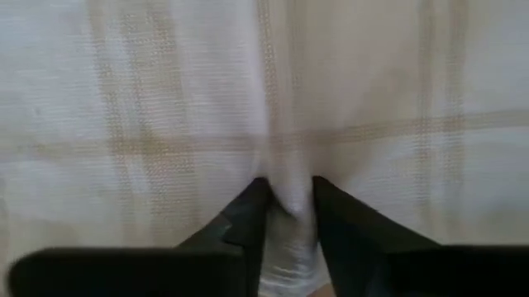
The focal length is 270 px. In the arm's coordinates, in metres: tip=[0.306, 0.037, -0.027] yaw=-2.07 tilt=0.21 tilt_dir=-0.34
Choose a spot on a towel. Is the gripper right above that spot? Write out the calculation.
Towel: pixel (288, 205)
Where the gripper would land: (288, 193)
Error right in the picture ≈ 0.000 m
Error up in the picture ≈ -0.001 m
Picture right, in the arm's axes = (cos(yaw), sin(yaw)) = (cos(-2.07), sin(-2.07)) = (-0.479, -0.878)
Picture up, in the arm's axes = (-sin(yaw), cos(yaw)) = (0.878, -0.479)
Move = error right × picture right + error up × picture up = 0.000 × (-0.479, -0.878) + (-0.001) × (0.878, -0.479) = (-0.001, 0.000) m
Target = tip + move = (0.306, 0.037) + (-0.001, 0.000) = (0.305, 0.037) m
Length of the move = √((-0.001)² + 0.000²) = 0.001 m
Lined up (within 0.02 m)? 0.001 < 0.02, so yes
